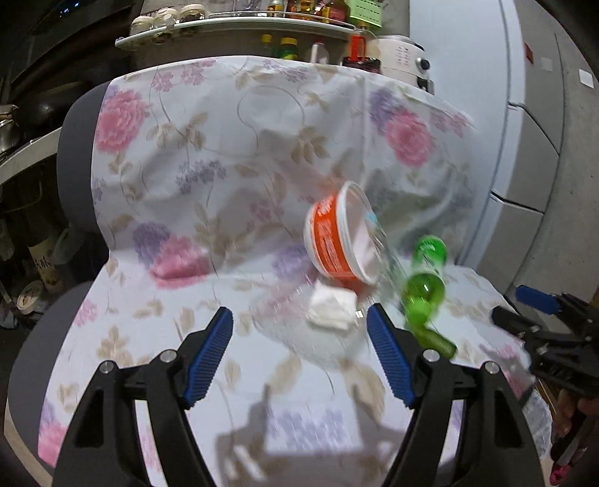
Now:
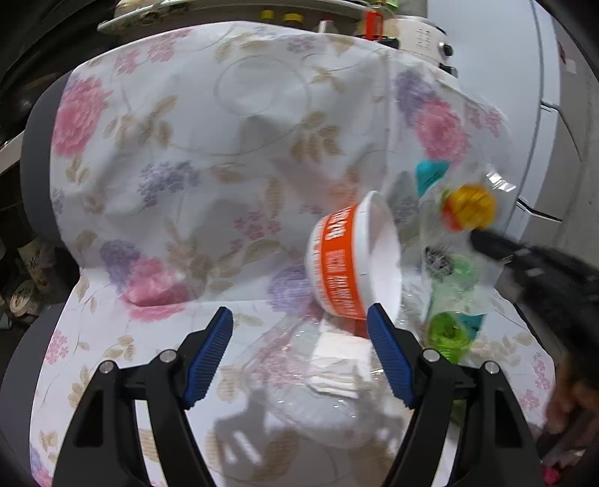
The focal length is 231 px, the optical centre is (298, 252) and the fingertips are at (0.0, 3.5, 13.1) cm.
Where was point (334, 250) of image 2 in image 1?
[324, 230]
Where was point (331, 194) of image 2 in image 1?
[321, 187]
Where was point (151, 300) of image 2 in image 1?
[176, 272]
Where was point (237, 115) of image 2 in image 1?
[253, 129]
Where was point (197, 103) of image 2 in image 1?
[223, 119]
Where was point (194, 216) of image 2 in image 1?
[220, 202]
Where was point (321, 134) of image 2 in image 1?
[313, 142]
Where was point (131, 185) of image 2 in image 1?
[170, 177]
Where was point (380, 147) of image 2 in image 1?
[358, 150]
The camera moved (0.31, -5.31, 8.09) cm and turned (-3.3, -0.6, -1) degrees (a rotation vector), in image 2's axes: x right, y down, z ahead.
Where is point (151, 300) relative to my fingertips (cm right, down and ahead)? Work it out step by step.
In image 1: (176, 272)
Lens distortion: too large to triangulate
Estimated depth ≈ 25.5 cm
Right of the camera ≈ -19.5 cm
Down from the camera ≈ 6.3 cm
Offset = (right, down, depth) - fingertips = (-19.5, 6.3, 25.5) - (0.0, 3.5, 13.1) = (-19.5, 2.8, 12.4) cm
Is that point where the fingertips would close? no
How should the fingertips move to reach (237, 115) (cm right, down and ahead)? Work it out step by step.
In image 1: (253, 129)
Lens distortion: too large to triangulate
Estimated depth ≈ 18.6 cm
Right of the camera ≈ -5.8 cm
Down from the camera ≈ -12.9 cm
Offset = (right, down, depth) - fingertips = (-5.8, -12.9, 18.6) - (0.0, 3.5, 13.1) = (-5.8, -16.4, 5.5) cm
Is that point where the fingertips would close? no
